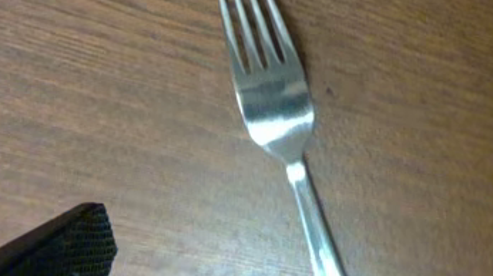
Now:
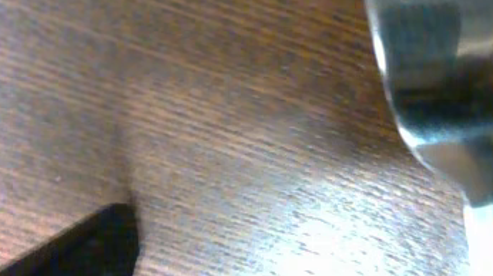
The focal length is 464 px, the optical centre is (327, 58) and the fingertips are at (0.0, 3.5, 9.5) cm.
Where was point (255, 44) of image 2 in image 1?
[180, 97]
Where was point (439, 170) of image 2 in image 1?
[267, 148]
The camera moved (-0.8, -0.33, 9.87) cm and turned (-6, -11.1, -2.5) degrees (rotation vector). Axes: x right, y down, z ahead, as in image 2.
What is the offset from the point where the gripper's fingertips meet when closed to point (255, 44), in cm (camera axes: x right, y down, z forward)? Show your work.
In image 1: (180, 97)
Lens distortion: small, but there's too little parallax to triangulate reliably
Depth: about 8.8 cm
Right of the camera = (x - centre x) * depth / focal length = (255 - 327) * 8.8 / 464 = -1.4 cm
Down from the camera = (y - centre y) * depth / focal length = (44 - 58) * 8.8 / 464 = -0.3 cm
Offset = (right, down, depth) - fingertips = (-1.4, -0.3, 8.8) - (0.0, 3.5, 9.5) = (-1.4, -3.8, -0.7) cm
Would closing now pinch that exact spot? no
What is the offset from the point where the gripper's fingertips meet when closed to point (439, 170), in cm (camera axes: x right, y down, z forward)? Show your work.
In image 1: (267, 148)
Lens distortion: small
With the camera's turn undone = (267, 148) rotated by (6, 11.1, 2.5) degrees = (355, 97)
Parallax in x = 355 - 439 = -84 px
Pixels from centre = 355 - 327 = 28 px
Depth = (focal length * move right - pixels from centre * move ahead) / parallax = (464 * (-0.8) - 28 * 9.87) / (-84) = (-371.2 - 276.36) / (-84) = -647.56 / (-84) = 7.7 cm
Right of the camera = (x - centre x) * depth / focal length = (439 - 327) * 7.7 / 464 = 1.9 cm
Down from the camera = (y - centre y) * depth / focal length = (170 - 58) * 7.7 / 464 = 1.9 cm
Offset = (right, down, depth) - fingertips = (1.9, 1.9, 7.7) - (0.0, 3.5, 9.5) = (1.9, -1.6, -1.8) cm
Would closing now pinch that exact spot? no
